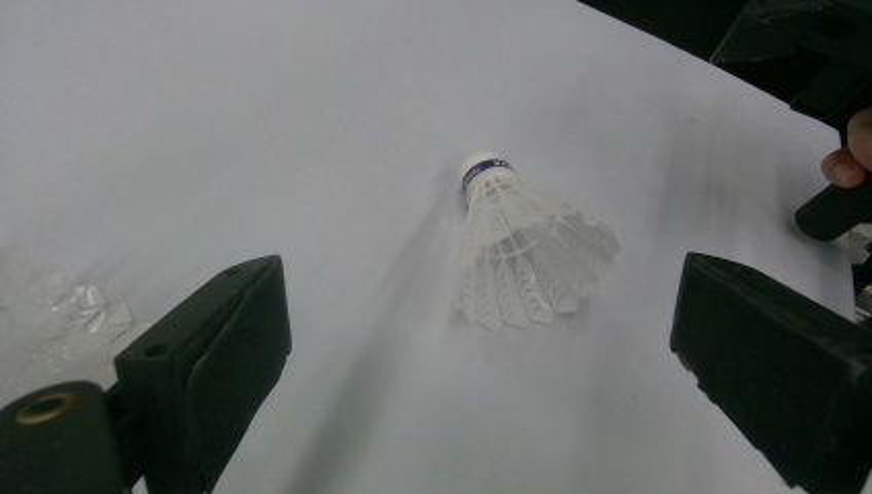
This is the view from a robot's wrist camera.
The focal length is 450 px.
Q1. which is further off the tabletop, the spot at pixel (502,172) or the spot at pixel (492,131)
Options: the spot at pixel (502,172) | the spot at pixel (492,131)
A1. the spot at pixel (502,172)

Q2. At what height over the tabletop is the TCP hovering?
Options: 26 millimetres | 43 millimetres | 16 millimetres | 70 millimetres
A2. 70 millimetres

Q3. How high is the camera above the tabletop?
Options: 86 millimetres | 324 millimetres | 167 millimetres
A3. 167 millimetres

